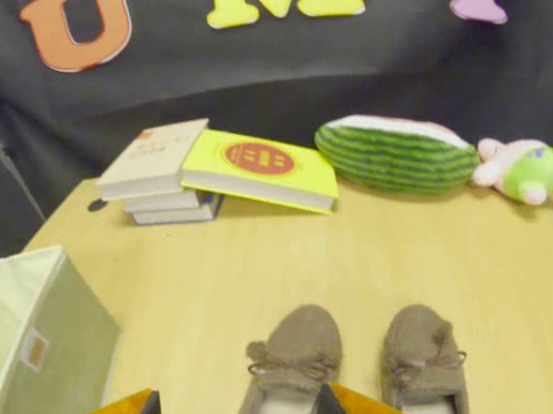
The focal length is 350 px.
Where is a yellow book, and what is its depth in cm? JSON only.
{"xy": [248, 167], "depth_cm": 58.6}
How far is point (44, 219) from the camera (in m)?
1.123
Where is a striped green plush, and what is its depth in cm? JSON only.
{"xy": [396, 157], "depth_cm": 52.6}
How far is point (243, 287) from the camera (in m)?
0.498
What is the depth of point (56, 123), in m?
0.845
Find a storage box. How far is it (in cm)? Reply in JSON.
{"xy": [10, 363], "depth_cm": 25.4}
